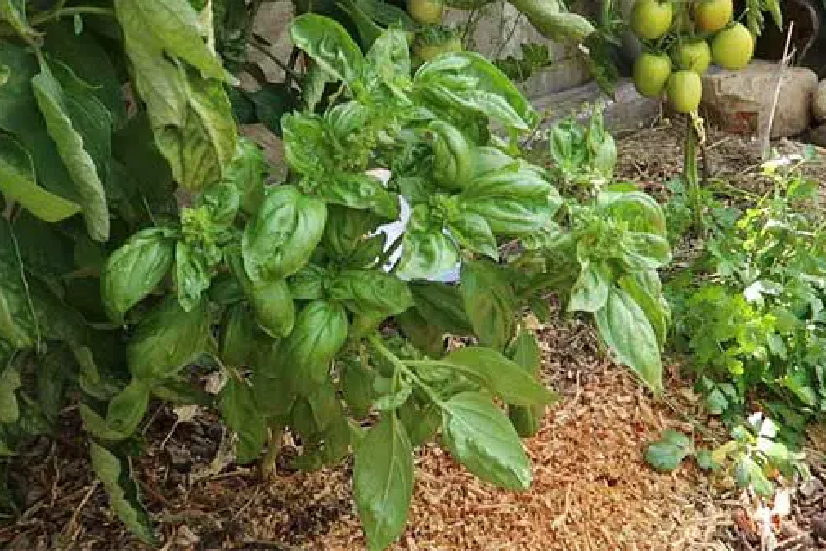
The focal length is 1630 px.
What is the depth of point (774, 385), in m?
2.83
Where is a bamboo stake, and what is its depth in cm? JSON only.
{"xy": [776, 95], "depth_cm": 348.2}
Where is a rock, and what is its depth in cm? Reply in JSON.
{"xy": [756, 98], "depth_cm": 372.7}
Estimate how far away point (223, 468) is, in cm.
251.5
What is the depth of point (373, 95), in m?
2.08
